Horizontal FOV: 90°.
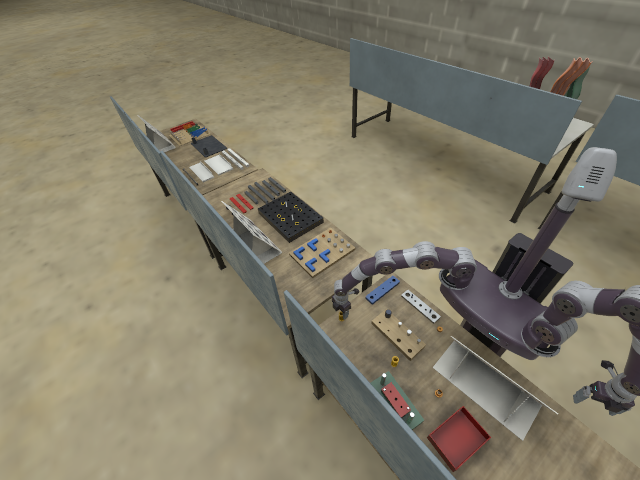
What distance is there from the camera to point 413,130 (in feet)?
15.332

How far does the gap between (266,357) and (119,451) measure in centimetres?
106.6

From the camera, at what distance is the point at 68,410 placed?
223.3 cm

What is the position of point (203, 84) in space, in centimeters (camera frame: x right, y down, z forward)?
(-234.9, -313.5, 640.3)

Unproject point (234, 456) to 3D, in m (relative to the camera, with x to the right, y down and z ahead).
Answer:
(-0.536, 1.357, 1.990)

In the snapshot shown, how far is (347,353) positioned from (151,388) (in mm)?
1623

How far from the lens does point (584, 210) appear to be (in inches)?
131.06

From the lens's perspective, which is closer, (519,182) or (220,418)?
(220,418)

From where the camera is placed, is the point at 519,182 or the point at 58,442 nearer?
the point at 58,442

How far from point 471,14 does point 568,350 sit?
16.712 ft

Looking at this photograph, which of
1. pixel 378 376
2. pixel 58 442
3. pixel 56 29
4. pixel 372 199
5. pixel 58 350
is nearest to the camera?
pixel 378 376

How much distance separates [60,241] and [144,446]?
2.540m

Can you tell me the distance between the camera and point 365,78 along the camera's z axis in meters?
3.838

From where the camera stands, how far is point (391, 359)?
1.553m

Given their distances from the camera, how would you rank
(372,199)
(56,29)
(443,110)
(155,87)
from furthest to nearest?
(56,29)
(155,87)
(372,199)
(443,110)

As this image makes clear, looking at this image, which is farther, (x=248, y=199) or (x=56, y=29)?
(x=56, y=29)

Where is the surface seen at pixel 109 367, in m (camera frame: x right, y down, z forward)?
(-1.613, 0.977, 2.433)

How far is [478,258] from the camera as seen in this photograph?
2967mm

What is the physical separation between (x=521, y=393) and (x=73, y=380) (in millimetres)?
2926

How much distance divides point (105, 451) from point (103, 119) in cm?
544.4

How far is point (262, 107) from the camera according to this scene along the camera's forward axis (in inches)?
216.63

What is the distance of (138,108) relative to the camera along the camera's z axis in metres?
5.759

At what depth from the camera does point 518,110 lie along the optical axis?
267.8cm
